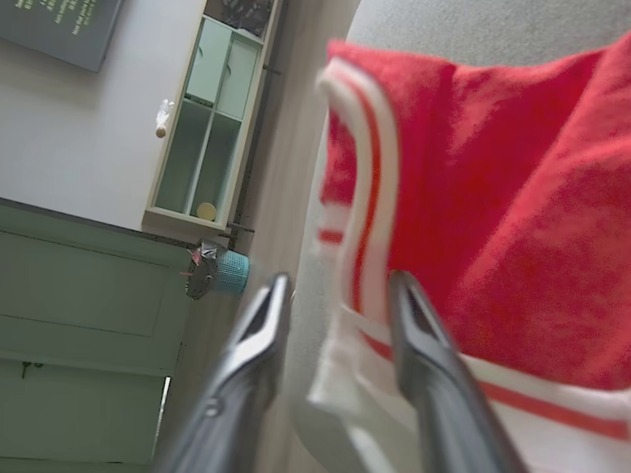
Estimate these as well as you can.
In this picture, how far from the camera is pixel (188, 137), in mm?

2212

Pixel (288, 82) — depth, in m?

2.151

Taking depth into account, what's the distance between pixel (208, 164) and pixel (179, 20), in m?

0.888

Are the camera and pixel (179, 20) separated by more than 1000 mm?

yes

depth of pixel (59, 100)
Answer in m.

2.209

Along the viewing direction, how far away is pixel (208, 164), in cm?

226.1

